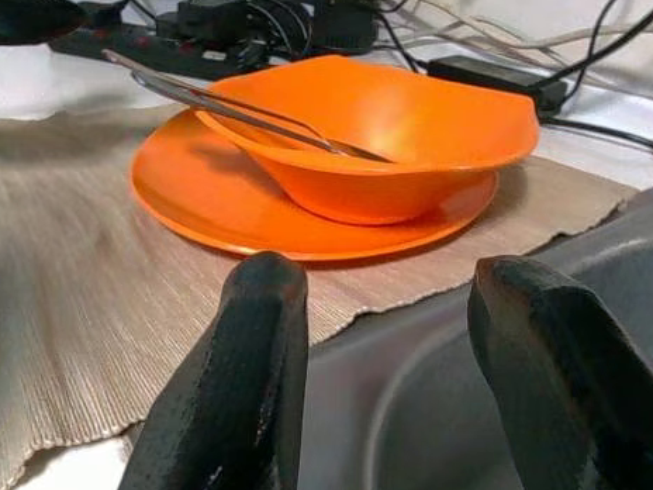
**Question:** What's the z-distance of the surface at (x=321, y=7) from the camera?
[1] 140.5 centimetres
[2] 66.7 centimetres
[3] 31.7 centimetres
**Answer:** 2

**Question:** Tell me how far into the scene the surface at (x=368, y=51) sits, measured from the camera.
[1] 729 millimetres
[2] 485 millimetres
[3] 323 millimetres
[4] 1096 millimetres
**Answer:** 1

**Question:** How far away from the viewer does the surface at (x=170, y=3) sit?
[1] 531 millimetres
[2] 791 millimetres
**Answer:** 2

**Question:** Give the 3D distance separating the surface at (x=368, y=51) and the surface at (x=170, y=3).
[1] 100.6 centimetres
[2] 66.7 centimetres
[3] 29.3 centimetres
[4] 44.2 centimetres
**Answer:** 3

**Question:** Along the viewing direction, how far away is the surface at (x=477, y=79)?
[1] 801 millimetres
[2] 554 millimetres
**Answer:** 2

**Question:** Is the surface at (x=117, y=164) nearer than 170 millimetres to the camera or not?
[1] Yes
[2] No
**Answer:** 2

